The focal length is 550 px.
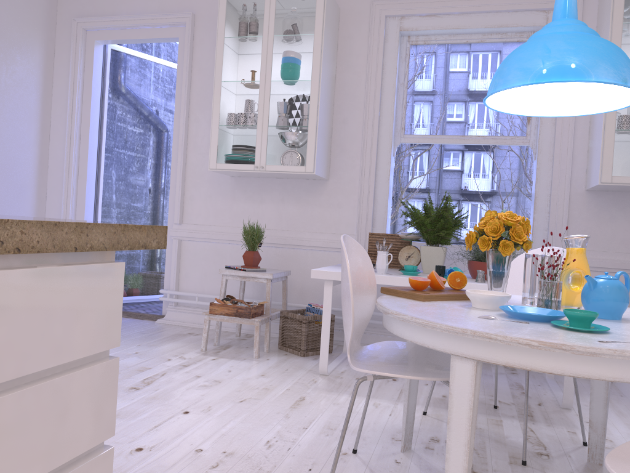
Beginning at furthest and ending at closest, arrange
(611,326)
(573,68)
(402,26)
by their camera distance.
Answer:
1. (402,26)
2. (573,68)
3. (611,326)

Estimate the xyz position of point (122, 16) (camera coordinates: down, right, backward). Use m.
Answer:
(-1.86, -1.64, -4.64)

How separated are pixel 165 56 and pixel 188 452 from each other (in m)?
5.20

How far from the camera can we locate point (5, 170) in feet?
14.6

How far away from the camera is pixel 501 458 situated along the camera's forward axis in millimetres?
2152

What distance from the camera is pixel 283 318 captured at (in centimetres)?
382

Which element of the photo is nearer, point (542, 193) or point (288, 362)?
point (288, 362)

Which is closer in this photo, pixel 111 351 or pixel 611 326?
pixel 611 326

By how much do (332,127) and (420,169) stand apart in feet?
11.0

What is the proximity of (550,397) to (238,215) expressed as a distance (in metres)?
2.58

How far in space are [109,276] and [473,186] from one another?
6.69 meters

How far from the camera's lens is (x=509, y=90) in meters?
2.34

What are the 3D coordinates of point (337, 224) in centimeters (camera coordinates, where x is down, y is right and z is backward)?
(-9, 17, -416)

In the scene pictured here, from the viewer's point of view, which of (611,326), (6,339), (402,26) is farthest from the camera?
(402,26)

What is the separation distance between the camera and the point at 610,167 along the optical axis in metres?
3.30

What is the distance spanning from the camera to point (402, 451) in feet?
7.04

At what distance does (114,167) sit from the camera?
513cm

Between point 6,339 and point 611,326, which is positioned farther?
point 611,326

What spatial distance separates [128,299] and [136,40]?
2385 millimetres

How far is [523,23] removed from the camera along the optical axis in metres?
3.84

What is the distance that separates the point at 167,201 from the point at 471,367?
184 inches

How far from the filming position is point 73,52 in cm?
478

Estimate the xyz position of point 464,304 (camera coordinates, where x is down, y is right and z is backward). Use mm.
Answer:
(234, 515, -1875)
